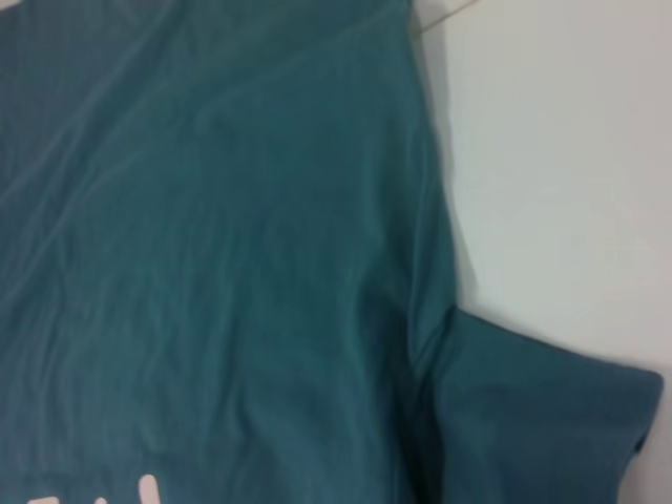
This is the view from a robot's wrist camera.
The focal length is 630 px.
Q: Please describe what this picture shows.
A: The picture is a slightly blurry close view of a teal garment, apparently a shirt with a sleeve at the lower right and pale printed marks at the lower left, spread on a white surface.
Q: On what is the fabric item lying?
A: A white surface
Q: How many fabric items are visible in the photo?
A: There is one fabric item visible.
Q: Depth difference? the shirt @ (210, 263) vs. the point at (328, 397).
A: 7.1 cm.
